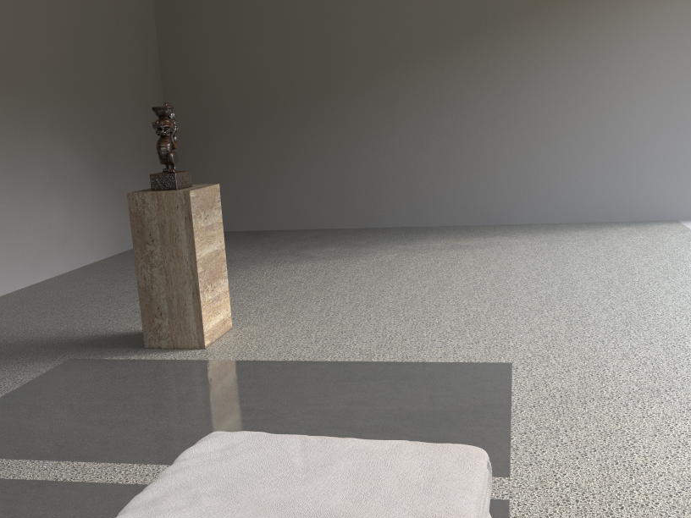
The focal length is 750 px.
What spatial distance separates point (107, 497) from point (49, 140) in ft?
12.4

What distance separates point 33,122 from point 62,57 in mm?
612

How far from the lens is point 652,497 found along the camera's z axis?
183cm

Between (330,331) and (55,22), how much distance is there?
131 inches

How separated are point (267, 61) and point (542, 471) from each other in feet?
17.3

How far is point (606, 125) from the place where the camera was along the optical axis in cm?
607

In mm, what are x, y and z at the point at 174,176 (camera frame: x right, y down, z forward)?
(-738, -356, 3278)

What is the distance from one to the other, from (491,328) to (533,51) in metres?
3.51

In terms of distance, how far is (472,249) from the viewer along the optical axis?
5.34 m

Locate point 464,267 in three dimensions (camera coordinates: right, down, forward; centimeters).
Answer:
(75, 6, 471)

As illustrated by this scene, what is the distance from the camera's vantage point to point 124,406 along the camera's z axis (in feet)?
8.86

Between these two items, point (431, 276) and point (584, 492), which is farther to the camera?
point (431, 276)

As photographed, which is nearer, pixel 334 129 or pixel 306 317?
pixel 306 317

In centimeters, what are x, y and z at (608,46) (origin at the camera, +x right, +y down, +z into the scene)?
(211, -171, 596)

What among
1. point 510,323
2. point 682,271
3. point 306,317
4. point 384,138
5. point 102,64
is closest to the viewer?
point 510,323

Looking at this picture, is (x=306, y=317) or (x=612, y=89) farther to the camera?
(x=612, y=89)

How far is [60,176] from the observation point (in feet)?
17.5

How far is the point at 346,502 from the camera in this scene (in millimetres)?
666

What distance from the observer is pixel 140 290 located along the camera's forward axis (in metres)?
3.35

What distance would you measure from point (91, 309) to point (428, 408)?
2.42 m

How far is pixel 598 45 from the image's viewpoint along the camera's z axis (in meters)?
5.97

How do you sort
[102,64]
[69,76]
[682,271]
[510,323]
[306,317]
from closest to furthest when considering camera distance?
[510,323] → [306,317] → [682,271] → [69,76] → [102,64]

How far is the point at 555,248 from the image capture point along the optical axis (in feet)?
17.0
